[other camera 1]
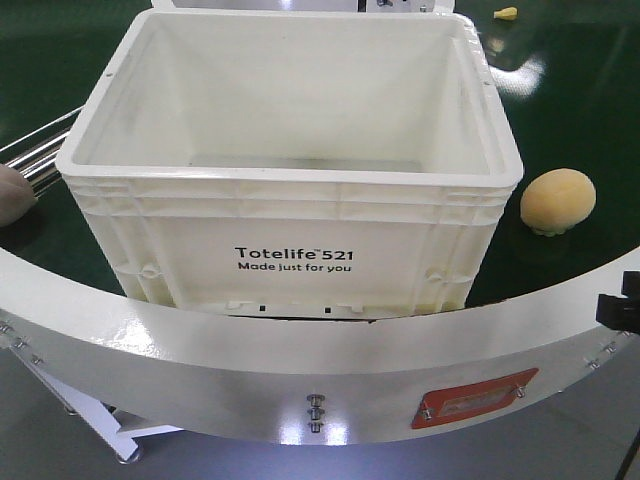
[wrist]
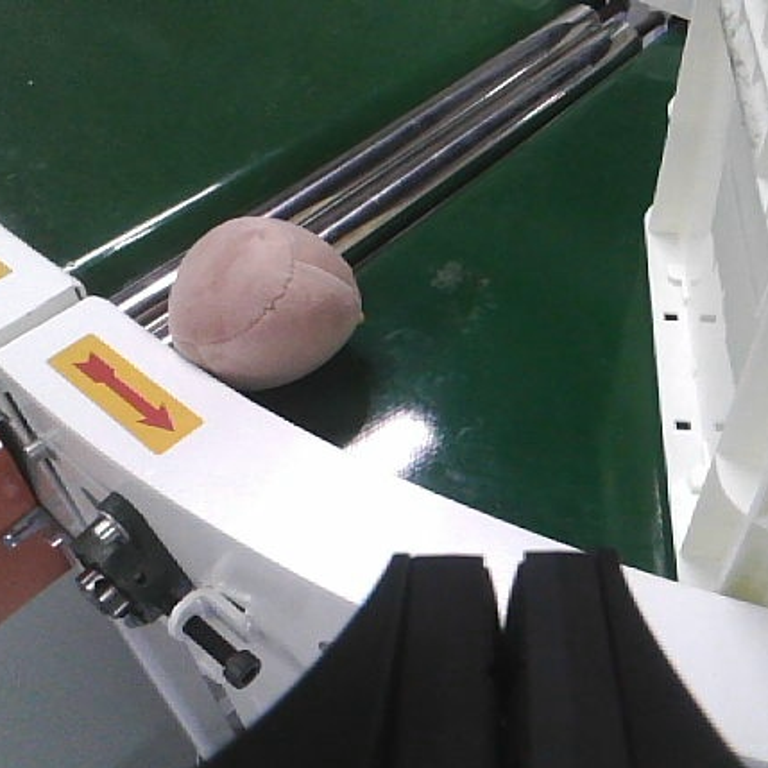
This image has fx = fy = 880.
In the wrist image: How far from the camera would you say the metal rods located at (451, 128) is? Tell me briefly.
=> The depth is 60.7 centimetres.
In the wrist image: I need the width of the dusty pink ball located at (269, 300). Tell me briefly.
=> roughly 8.1 centimetres
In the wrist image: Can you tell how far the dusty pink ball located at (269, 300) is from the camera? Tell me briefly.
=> Maybe 39.7 centimetres.
